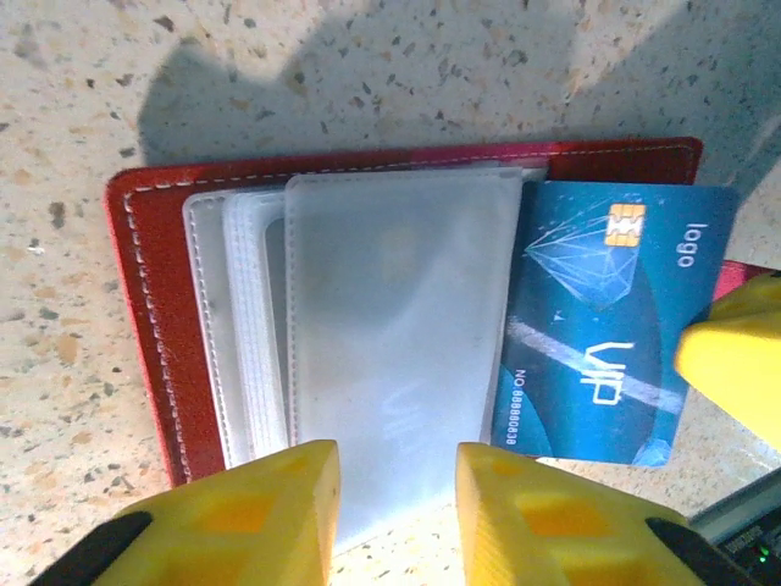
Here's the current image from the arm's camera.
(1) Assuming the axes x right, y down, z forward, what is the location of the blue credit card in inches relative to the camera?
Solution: (2.3, 0.4, 5.0)
